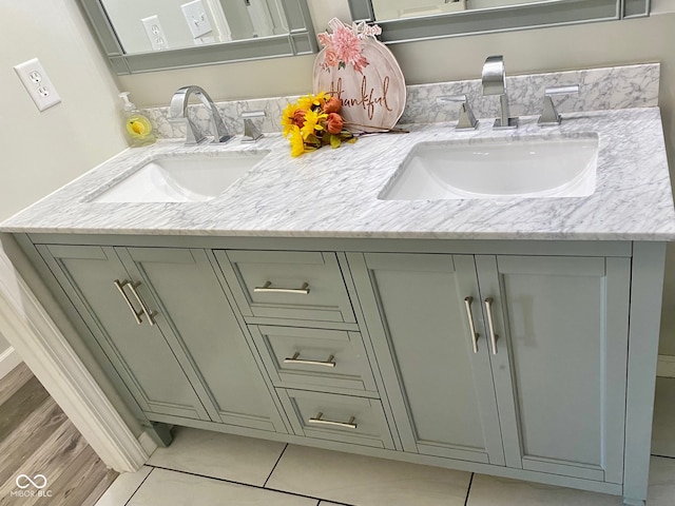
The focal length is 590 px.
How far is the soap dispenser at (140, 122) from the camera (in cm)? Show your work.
Endpoints: (126, 91), (139, 146)
Actual size: about 18.0 cm
Size in the image = sqrt((139 - 126)^2 + (146 - 91)^2) = 57 px
Depth = focal length * actual size / size in the image = 590 * 18.0 / 57 = 186.3 cm
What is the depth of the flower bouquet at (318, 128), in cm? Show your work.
Endpoints: (282, 134), (342, 115)
Actual size: about 16.3 cm
Size in the image = sqrt((342 - 282)^2 + (134 - 115)^2) = 63 px
Depth = focal length * actual size / size in the image = 590 * 16.3 / 63 = 152.7 cm
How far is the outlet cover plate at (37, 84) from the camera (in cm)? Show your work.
Endpoints: (24, 61), (51, 107)
Actual size: about 14.9 cm
Size in the image = sqrt((51 - 24)^2 + (107 - 61)^2) = 53 px
Depth = focal length * actual size / size in the image = 590 * 14.9 / 53 = 165.9 cm
